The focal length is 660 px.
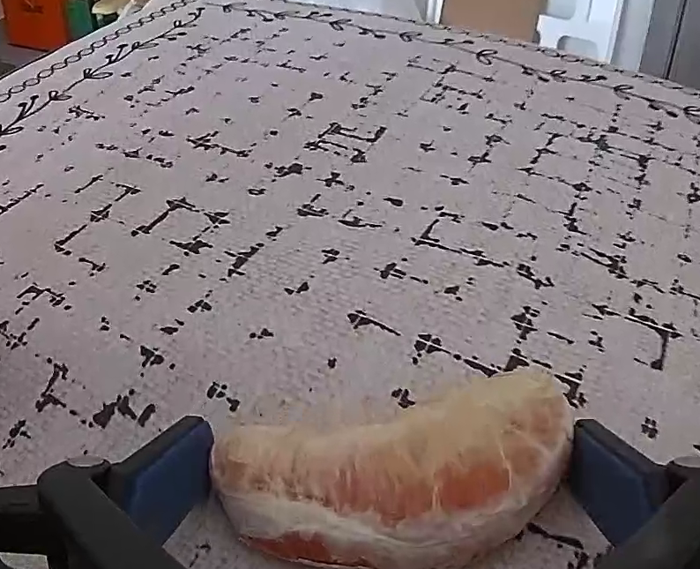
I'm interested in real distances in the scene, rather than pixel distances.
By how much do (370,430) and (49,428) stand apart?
9.6 cm

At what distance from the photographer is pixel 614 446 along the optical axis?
0.373 ft

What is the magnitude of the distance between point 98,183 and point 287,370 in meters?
0.129

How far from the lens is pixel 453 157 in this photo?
0.853 feet

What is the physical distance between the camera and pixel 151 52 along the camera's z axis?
1.150ft

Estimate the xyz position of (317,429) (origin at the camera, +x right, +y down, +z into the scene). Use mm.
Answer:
(-7, 29, 131)

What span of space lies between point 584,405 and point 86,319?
5.85 inches

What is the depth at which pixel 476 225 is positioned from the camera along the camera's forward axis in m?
0.225

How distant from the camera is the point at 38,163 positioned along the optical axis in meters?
0.268

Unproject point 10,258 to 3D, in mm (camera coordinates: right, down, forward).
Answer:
(-123, -9, 216)

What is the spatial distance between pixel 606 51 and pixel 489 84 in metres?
1.285

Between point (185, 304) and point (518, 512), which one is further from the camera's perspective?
point (185, 304)

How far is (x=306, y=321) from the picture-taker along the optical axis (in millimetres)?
191

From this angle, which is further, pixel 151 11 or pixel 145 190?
pixel 151 11

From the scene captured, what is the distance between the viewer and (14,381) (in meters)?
0.177

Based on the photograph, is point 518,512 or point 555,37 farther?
point 555,37

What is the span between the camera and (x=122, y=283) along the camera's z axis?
0.671 feet

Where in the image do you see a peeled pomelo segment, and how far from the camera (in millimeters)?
[395,485], 120 millimeters
